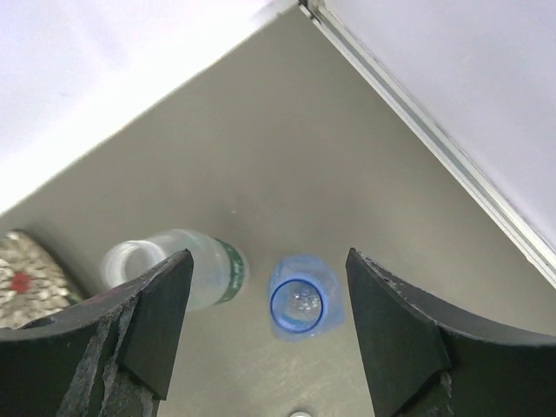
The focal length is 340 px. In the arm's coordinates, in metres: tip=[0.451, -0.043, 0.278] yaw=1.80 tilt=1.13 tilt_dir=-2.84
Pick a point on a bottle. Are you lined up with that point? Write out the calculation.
Bottle: at (221, 267)
Spot straight below the gripper: (302, 282)
Offset right in the image ≈ -0.055 m
Offset up in the image ≈ 0.006 m
Image right, in the arm's axes = (cos(yaw), sin(yaw)) = (cos(1.80), sin(1.80)) = (-0.227, 0.974)
Image up, in the arm's axes = (-sin(yaw), cos(yaw)) = (-0.974, -0.227)
Move = offset right × image right + offset up × image up = -0.055 × (-0.227, 0.974) + 0.006 × (-0.974, -0.227) = (0.007, -0.055) m
Goal = tip + move = (0.451, -0.043) + (0.007, -0.055) = (0.458, -0.098) m
Length of the move = √(0.007² + (-0.055)²) = 0.055 m
Lined up (within 0.02 m)? 0.055 ≥ 0.02, so no
